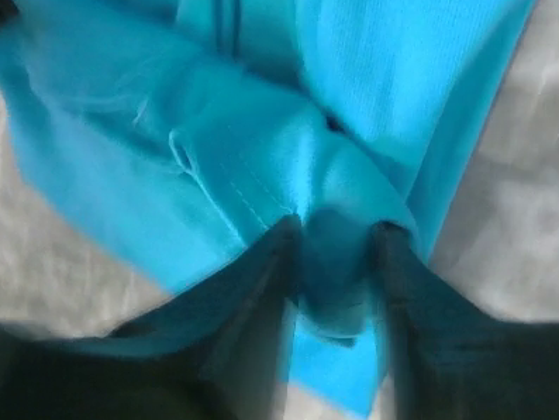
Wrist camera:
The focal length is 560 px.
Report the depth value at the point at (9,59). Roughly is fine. I'd say 9 inches.
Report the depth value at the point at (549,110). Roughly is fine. I'd say 6 inches.
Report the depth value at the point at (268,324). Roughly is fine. I'd say 4 inches.
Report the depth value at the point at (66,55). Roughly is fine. I'd say 8 inches.
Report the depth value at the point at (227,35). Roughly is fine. I'd say 7 inches.
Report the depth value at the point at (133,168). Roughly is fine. I'd say 8 inches.
